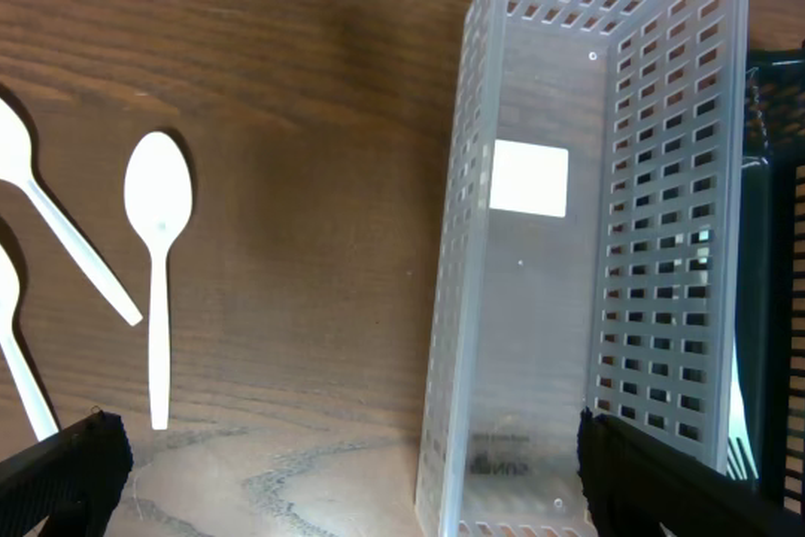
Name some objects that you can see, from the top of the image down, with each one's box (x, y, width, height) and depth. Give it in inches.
1. gray plastic basket: [416, 0, 331, 537]; 11.4 in
2. white plastic spoon: [125, 131, 67, 299]; 11.2 in
3. white plastic fork: [726, 345, 33, 135]; 12.0 in

